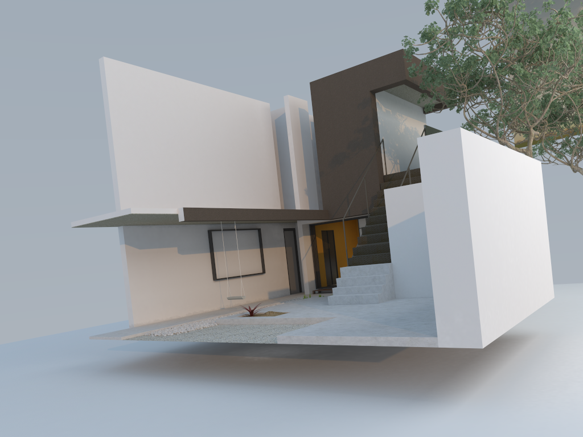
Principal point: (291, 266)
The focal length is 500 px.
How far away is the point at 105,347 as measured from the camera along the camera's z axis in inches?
519

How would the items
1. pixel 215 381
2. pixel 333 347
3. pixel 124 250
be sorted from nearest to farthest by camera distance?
pixel 215 381 < pixel 333 347 < pixel 124 250

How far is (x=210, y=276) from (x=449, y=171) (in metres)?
8.25

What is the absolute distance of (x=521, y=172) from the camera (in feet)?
24.4

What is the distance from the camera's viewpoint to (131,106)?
11144 mm

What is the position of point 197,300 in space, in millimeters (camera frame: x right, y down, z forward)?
(-2296, 847, 12250)

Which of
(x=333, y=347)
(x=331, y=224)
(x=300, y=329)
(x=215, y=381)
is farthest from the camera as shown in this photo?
(x=331, y=224)

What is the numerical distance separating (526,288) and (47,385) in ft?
26.8

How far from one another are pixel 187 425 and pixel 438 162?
413 cm

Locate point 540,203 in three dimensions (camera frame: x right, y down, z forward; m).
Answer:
(4.14, -1.04, 8.36)

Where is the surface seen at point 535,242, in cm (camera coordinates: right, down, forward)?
(379, -36, 782)

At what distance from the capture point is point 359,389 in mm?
6612

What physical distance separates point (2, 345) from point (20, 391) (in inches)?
345

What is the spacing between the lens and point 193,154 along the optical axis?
41.1ft

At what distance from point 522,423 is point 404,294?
17.9 ft

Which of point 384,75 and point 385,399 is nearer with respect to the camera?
point 385,399

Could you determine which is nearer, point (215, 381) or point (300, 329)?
point (300, 329)

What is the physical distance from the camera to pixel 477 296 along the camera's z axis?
17.5ft

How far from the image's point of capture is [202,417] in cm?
611

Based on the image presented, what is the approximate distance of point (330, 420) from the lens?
5519 millimetres

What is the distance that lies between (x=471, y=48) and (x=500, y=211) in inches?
205

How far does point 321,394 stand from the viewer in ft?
21.5
